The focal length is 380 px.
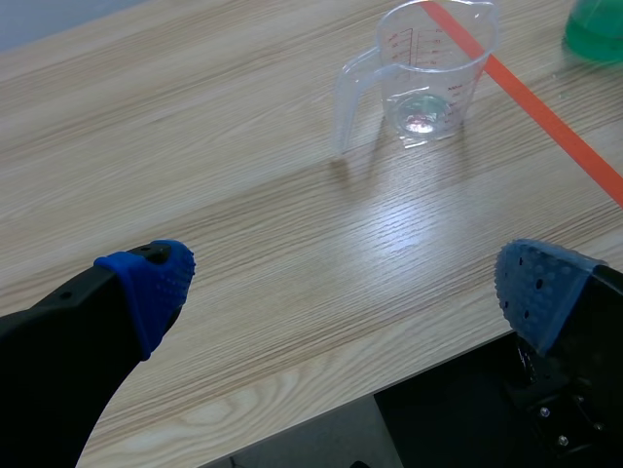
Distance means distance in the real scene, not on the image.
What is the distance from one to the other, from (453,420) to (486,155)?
30.6cm

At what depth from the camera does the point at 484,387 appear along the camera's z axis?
1.473 feet

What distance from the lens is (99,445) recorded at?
0.26 m

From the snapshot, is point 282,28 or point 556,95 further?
point 282,28

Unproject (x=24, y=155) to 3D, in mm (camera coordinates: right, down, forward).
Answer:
(-320, -95, 418)

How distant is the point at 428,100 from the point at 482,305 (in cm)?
16.5

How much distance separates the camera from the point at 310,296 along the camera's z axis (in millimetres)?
294

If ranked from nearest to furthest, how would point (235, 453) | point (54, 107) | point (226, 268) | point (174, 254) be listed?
point (174, 254)
point (235, 453)
point (226, 268)
point (54, 107)

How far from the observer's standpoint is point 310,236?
0.32 m

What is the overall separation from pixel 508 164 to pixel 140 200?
336mm

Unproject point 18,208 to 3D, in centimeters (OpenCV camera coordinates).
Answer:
(-30.0, -3.4, 38.2)

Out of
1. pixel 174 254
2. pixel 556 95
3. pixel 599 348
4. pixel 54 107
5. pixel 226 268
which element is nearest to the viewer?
pixel 599 348

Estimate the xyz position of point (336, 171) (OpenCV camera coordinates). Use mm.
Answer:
(20, -64, 348)

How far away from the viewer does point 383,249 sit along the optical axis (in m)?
0.30

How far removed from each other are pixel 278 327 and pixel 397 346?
0.287 feet

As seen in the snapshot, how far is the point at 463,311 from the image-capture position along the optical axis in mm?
273

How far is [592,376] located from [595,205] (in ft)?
0.92

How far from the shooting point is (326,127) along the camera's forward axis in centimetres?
37.5

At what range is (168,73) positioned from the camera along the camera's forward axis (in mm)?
453

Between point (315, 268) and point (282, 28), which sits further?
point (282, 28)

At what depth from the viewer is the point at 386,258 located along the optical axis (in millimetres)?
301

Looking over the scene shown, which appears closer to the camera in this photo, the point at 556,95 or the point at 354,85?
the point at 354,85

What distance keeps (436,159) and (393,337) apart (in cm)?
16.5
